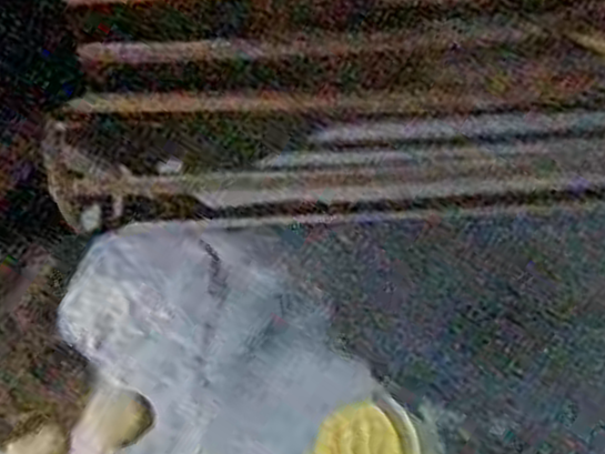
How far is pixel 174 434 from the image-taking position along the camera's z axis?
0.747 meters

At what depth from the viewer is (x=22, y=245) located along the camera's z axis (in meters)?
0.889

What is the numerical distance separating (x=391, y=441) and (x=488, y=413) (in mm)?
91

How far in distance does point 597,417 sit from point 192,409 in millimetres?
349

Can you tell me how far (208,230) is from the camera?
3.026 feet

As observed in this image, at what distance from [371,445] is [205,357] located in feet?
0.578

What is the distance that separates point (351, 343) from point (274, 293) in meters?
0.096

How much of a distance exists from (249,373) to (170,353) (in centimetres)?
7.7

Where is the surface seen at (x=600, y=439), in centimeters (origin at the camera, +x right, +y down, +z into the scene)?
(24.5, 17.7, 73.6)

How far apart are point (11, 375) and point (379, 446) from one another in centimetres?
34.4

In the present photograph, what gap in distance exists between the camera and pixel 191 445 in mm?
740

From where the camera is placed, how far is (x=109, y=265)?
0.868 meters

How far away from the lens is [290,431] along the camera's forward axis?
74.6 cm

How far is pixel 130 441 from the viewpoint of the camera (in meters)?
0.744

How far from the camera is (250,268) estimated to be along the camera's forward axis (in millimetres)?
884

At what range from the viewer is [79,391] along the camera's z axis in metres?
0.775

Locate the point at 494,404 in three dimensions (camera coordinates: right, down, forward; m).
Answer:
(0.165, 0.155, 0.762)

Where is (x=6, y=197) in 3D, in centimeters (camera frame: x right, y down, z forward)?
(-31.4, -3.1, 89.8)
